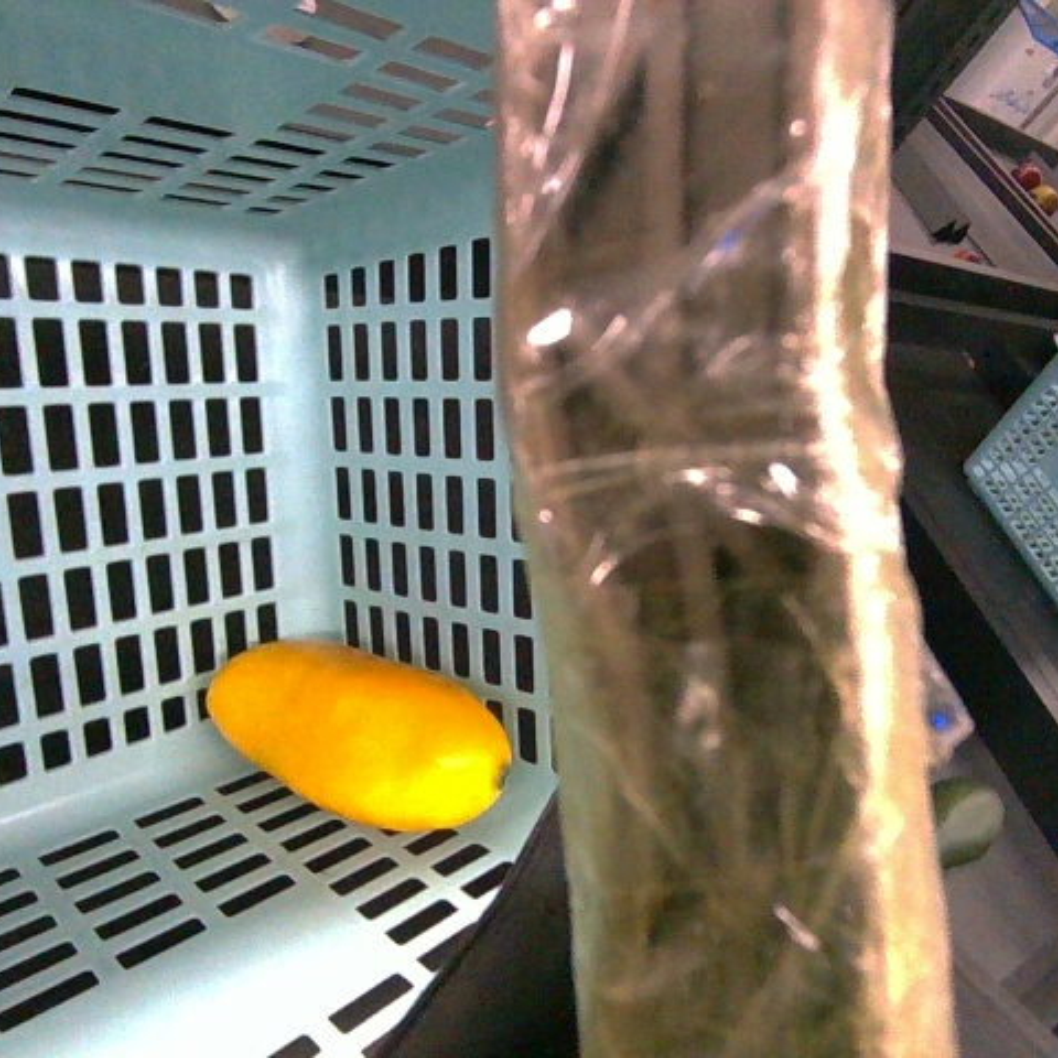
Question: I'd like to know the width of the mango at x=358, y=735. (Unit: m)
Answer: 0.053 metres

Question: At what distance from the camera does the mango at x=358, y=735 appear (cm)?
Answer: 28.4 centimetres

